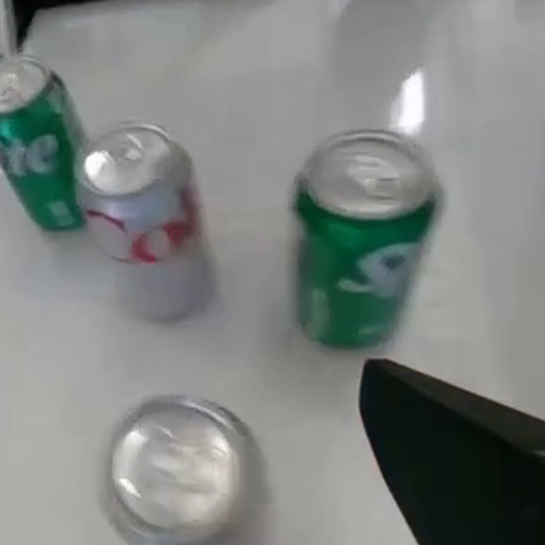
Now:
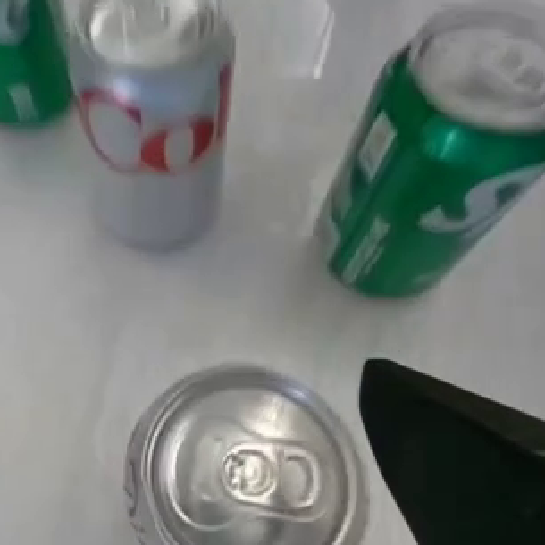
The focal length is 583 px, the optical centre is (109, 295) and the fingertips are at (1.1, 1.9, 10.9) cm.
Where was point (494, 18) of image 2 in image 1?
[365, 139]
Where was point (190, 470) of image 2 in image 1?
[136, 464]
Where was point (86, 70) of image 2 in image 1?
[87, 196]
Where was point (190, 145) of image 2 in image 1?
[167, 243]
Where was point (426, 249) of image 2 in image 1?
[359, 307]
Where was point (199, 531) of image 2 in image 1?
[140, 503]
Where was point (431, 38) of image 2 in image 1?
[316, 159]
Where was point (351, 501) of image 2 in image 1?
[243, 480]
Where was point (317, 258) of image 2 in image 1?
[293, 320]
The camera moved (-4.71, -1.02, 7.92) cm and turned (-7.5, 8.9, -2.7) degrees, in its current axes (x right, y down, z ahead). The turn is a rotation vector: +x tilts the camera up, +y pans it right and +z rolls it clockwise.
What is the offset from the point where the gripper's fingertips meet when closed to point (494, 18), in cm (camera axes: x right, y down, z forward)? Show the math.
In image 1: (365, 139)
Lens distortion: small
Corrected for the turn = (365, 139) rotated by (7.5, -8.9, 2.7) degrees = (280, 75)
Parallax in x = 280 − 494 = -214 px
Pixels from centre = 280 − 109 = 171 px
Depth = (focal length × move right − pixels from centre × move ahead) ÷ parallax = (583 × (-4.71) − 171 × 7.92) ÷ (-214) = (-2745.93 − 1354.32) ÷ (-214) = -4100.25 ÷ (-214) = 19.2 cm
Right of the camera ≈ 12.9 cm
Down from the camera ≈ -9.3 cm
Offset = (right, down, depth) − fingertips = (12.9, -9.3, 19.2) − (1.1, 1.9, 10.9) = (11.8, -11.2, 8.3) cm
Is that point where the fingertips would close? no
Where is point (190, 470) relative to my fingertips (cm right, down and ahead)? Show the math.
In image 1: (136, 464)
Lens distortion: small
Corrected for the turn = (136, 464) rotated by (7.5, -8.9, 2.7) degrees = (40, 383)
Parallax in x = 40 − 190 = -150 px
Pixels from centre = 40 − 109 = -69 px
Depth = (focal length × move right − pixels from centre × move ahead) ÷ parallax = (583 × (-4.71) − (-69) × 7.92) ÷ (-150) = (-2745.93 − (-546.48)) ÷ (-150) = -2199.45 ÷ (-150) = 14.7 cm
Right of the camera = (x − centre x) × depth ÷ focal length = (190 − 109) × 14.7 ÷ 583 = 2.0 cm
Down from the camera = (y − centre y) × depth ÷ focal length = (470 − 295) × 14.7 ÷ 583 = 4.4 cm
Offset = (right, down, depth) − fingertips = (2.0, 4.4, 14.7) − (1.1, 1.9, 10.9) = (0.9, 2.5, 3.8) cm
Is that point where the fingertips would close? no
